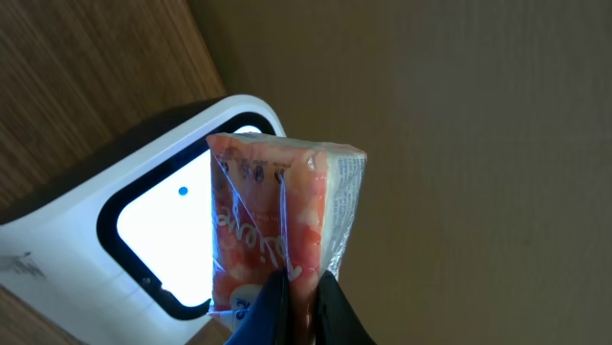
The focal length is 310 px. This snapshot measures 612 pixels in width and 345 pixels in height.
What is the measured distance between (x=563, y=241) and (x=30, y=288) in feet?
0.938

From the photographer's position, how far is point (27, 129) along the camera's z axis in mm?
144

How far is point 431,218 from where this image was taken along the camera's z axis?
0.766 feet

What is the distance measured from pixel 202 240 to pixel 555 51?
0.187 metres

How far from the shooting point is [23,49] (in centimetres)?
14.2

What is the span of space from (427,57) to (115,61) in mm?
178

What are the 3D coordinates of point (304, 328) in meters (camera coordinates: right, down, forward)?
(0.000, 0.041, 0.082)

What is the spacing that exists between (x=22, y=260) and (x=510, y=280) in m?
0.288

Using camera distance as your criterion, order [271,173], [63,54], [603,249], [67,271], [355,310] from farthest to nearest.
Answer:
1. [355,310]
2. [603,249]
3. [63,54]
4. [67,271]
5. [271,173]

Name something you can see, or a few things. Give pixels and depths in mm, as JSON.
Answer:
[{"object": "packet", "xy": [278, 220], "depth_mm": 88}, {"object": "lit white scanner", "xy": [144, 241], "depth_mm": 121}]

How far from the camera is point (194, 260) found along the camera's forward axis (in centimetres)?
13.8

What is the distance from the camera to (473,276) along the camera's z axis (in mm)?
247

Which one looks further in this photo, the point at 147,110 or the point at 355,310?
the point at 355,310

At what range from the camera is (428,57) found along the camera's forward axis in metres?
0.172

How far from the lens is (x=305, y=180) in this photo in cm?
7.7

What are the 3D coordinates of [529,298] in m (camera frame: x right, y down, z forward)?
(0.172, 0.097, 0.234)

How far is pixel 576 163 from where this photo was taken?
168 millimetres

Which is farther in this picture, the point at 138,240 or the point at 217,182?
the point at 138,240
